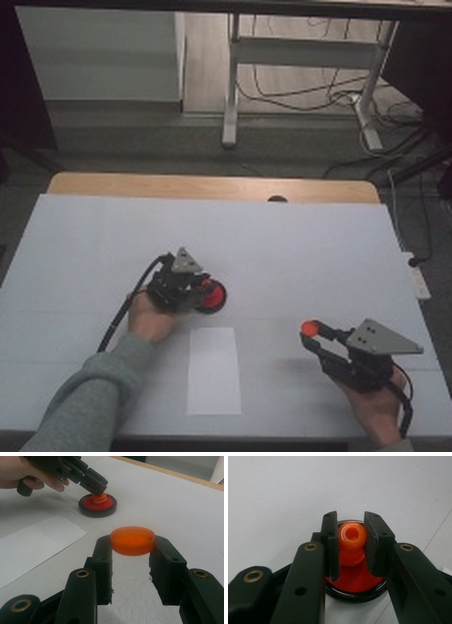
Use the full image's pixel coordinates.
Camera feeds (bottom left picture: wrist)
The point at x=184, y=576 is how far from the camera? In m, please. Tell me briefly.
The point at x=184, y=576 has a depth from the camera of 0.071 m.

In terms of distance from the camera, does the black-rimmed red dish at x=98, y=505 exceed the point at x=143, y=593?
yep

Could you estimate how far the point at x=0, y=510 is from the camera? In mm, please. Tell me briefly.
From where the picture was taken, the point at x=0, y=510 is about 289 mm away.

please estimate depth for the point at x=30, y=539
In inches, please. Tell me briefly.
Looking through the camera, the point at x=30, y=539 is about 9.1 in away.

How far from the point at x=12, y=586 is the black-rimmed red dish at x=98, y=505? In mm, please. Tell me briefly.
From the black-rimmed red dish at x=98, y=505 to the point at x=12, y=586 it is 173 mm.

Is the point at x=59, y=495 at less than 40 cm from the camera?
yep

